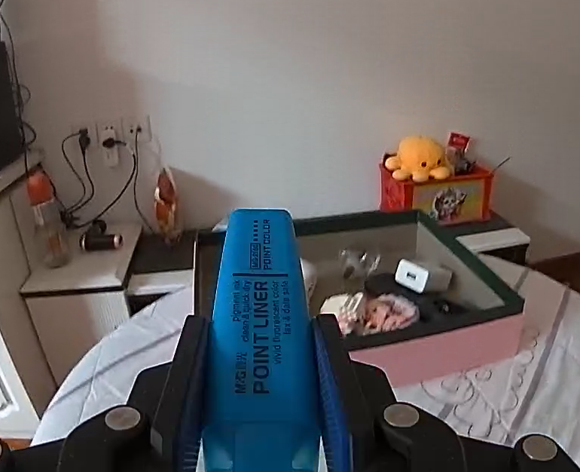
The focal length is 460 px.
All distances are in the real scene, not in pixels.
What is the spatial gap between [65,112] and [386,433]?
1457 millimetres

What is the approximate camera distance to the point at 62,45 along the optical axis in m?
1.20

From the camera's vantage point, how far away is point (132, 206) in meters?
1.42

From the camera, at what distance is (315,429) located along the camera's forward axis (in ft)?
0.31

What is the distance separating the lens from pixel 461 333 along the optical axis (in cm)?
35.1

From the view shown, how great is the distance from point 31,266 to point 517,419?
1240 mm

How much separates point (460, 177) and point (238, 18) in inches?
32.51

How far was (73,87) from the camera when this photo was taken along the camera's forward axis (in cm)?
125.8

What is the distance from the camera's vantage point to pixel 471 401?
33.4cm

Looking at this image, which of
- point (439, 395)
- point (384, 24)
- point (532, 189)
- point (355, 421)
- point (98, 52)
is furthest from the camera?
point (532, 189)

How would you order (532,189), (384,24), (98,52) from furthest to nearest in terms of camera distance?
1. (532,189)
2. (384,24)
3. (98,52)

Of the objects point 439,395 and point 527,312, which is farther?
point 527,312

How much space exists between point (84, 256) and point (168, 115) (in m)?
0.49

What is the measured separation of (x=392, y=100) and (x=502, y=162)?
50.6cm

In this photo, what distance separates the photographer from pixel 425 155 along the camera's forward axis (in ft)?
4.31

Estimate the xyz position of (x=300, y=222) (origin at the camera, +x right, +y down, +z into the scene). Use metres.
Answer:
(0.013, -0.015, 0.544)

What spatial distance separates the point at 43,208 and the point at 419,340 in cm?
107.3

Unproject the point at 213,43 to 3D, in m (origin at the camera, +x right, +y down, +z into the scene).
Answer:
(-0.222, -0.571, 1.284)

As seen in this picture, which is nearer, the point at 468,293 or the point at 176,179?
the point at 468,293

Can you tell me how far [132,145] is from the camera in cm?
135.4

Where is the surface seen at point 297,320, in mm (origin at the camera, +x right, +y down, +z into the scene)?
(2, 21, 114)

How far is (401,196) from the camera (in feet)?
4.46

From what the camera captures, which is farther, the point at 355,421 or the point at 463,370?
the point at 463,370
